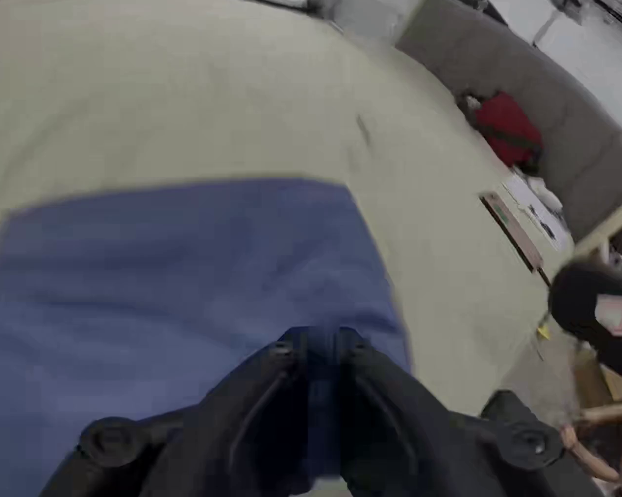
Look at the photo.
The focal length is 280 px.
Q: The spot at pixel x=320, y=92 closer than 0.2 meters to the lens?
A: No
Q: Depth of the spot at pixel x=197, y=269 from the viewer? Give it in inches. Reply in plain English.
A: The depth of the spot at pixel x=197, y=269 is 6.1 inches.
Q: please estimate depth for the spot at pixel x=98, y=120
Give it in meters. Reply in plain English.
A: The spot at pixel x=98, y=120 lies at roughly 0.192 meters from the camera.
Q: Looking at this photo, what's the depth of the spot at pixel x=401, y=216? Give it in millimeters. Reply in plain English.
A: Measured from the camera, the spot at pixel x=401, y=216 is 291 millimeters away.
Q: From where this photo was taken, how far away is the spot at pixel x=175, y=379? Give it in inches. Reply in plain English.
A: The camera is separated from the spot at pixel x=175, y=379 by 4.7 inches.
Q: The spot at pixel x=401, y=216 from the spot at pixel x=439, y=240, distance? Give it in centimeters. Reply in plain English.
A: Between the spot at pixel x=401, y=216 and the spot at pixel x=439, y=240, the distance is 5.7 centimeters.
